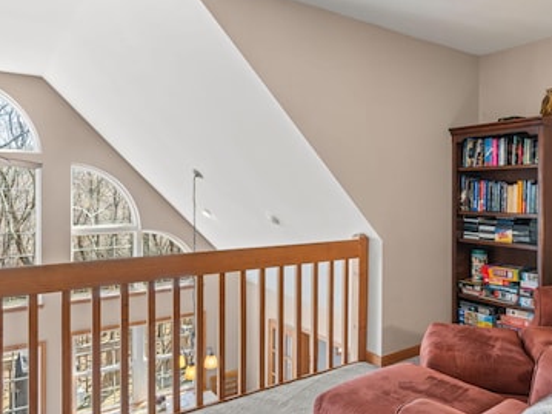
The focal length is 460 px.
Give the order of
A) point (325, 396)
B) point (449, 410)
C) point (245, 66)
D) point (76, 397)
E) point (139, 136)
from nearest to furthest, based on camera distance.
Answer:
1. point (449, 410)
2. point (325, 396)
3. point (245, 66)
4. point (139, 136)
5. point (76, 397)

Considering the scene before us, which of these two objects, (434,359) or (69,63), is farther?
(69,63)

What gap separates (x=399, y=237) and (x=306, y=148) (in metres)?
0.96

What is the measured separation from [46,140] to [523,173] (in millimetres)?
4817

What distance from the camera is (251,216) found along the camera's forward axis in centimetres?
455

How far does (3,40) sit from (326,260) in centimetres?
323

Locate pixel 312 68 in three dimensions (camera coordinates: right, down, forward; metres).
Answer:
(0.23, -0.85, 2.78)

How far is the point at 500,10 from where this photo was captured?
2.67 meters

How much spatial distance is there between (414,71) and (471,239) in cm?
133

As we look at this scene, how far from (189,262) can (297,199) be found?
1255mm

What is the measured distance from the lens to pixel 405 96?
320 centimetres

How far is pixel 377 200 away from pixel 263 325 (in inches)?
44.0

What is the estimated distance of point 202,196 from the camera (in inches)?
198

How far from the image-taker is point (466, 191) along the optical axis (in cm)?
343

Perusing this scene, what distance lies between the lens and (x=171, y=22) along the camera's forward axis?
9.12 ft

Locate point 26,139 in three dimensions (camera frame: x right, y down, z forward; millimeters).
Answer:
(-2697, -751, 5298)

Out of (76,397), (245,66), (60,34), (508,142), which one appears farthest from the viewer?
(76,397)

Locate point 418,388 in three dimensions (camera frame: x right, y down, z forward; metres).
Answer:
(0.56, 0.70, 1.77)

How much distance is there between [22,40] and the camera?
3974 mm

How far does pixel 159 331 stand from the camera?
20.3 feet

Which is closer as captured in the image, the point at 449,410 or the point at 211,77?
the point at 449,410

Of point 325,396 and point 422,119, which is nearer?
point 325,396

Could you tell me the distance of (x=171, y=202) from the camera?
6.00 metres
